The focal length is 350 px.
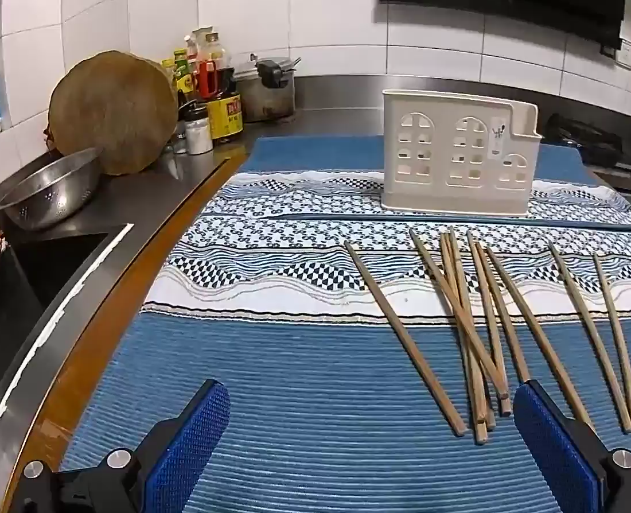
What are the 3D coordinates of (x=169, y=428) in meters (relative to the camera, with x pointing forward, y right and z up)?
(0.082, -0.041, -0.045)

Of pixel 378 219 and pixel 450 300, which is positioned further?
pixel 378 219

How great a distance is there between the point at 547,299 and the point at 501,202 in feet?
0.508

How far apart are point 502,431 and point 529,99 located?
123.0 cm

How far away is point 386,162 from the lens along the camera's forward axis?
15.77 inches

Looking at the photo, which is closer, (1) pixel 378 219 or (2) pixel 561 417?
(2) pixel 561 417

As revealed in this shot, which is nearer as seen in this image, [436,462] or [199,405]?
[199,405]

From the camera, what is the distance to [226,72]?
2.547ft

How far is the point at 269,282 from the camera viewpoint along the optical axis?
331 millimetres

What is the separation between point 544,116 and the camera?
3.319 feet

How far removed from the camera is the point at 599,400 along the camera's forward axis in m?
0.179

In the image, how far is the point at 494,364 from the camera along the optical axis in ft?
0.730

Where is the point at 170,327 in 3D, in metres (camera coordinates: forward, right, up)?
(0.291, -0.130, -0.059)

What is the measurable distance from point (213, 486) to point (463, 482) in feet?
0.487

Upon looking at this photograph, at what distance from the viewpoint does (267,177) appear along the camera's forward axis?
1.805 feet

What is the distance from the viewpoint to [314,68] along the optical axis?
108.6 centimetres

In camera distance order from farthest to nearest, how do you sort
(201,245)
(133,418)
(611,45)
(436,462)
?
(611,45)
(201,245)
(133,418)
(436,462)

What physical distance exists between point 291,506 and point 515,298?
0.816ft

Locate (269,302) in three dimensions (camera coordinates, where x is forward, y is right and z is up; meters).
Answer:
(0.307, -0.040, -0.040)

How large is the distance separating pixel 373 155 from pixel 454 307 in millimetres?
400

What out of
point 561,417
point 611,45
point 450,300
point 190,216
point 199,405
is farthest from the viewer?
point 611,45

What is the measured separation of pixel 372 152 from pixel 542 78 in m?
0.905

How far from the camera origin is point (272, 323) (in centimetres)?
28.6
